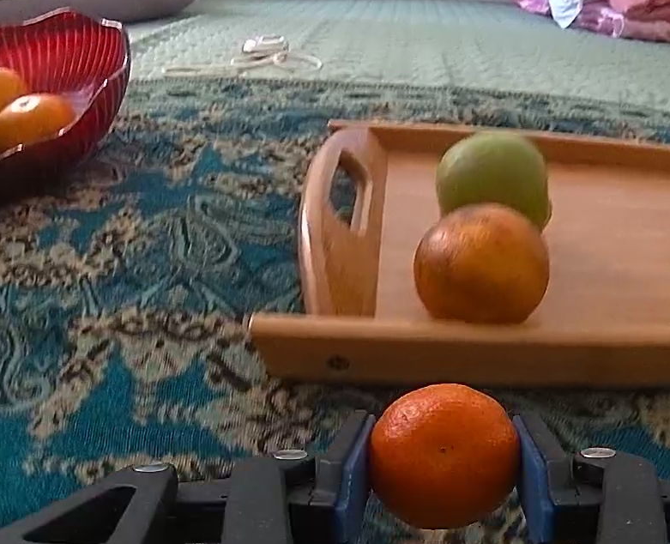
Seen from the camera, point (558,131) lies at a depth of 0.513 m.
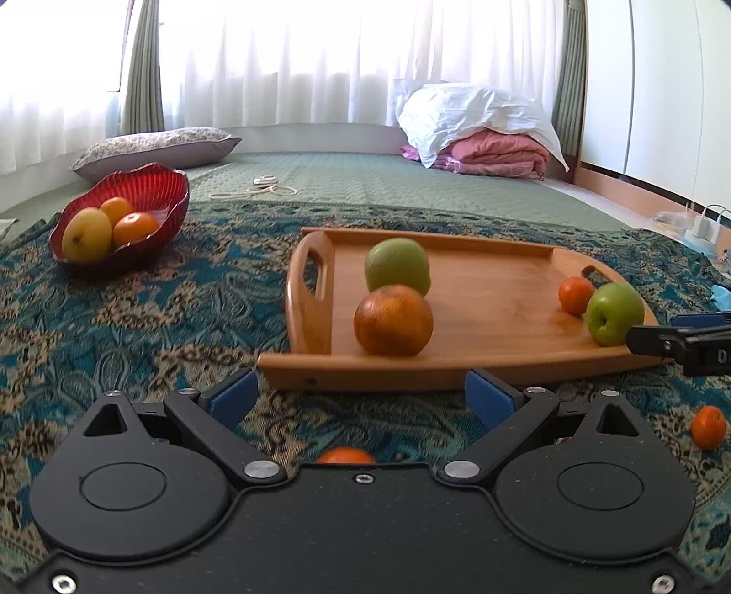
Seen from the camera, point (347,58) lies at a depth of 1.358 m.
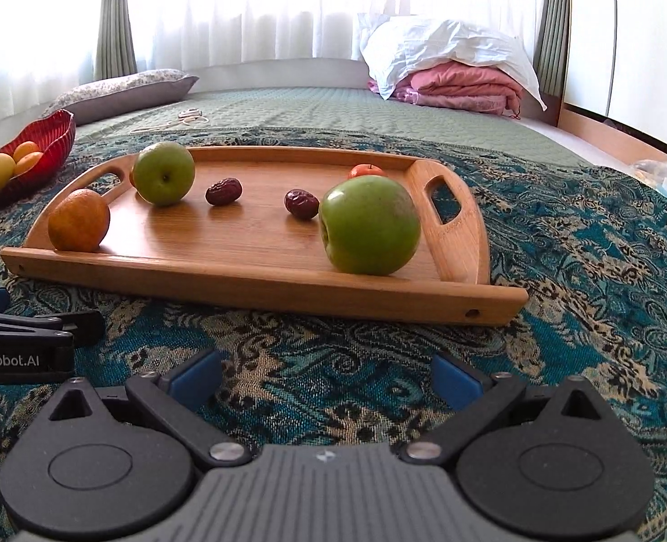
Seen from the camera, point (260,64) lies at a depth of 1.398 m.
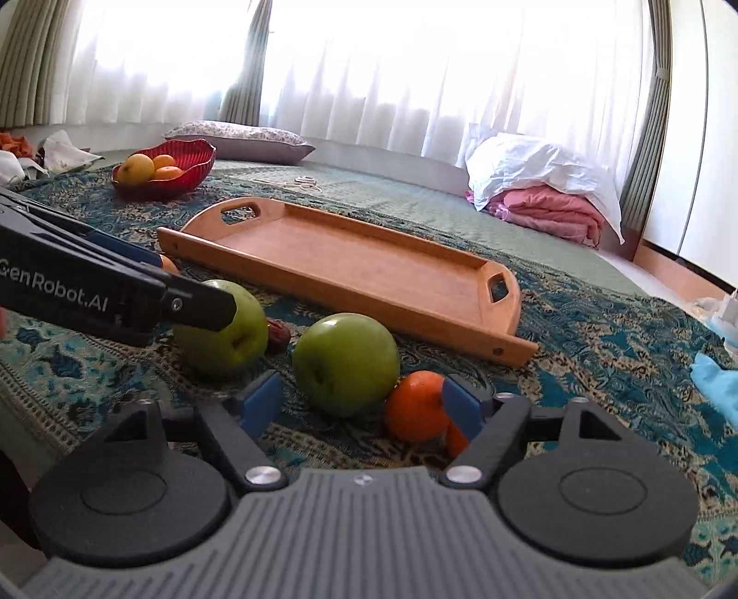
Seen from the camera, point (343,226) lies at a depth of 0.515 m.
